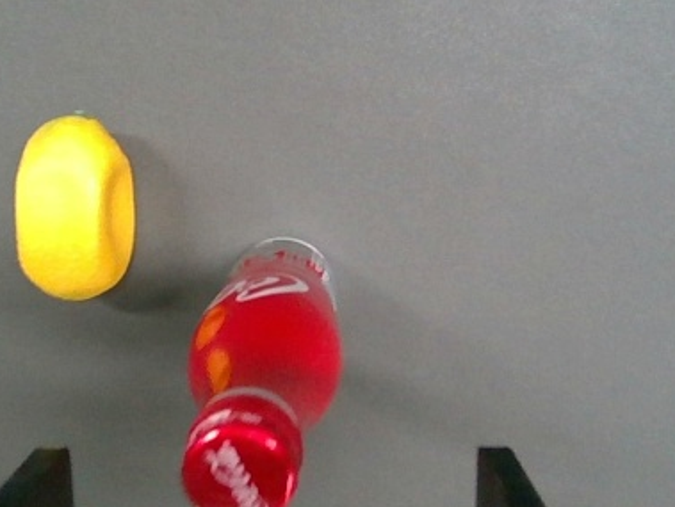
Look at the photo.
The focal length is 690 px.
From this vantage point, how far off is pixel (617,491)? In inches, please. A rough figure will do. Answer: About 14 inches.
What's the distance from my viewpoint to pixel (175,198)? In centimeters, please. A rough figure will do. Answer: About 31 centimeters.
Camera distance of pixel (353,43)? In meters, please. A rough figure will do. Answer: About 0.31 meters.
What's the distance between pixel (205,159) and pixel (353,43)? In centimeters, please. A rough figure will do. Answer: About 9 centimeters.
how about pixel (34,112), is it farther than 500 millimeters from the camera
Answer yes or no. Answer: No.
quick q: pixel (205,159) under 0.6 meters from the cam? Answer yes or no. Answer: Yes.
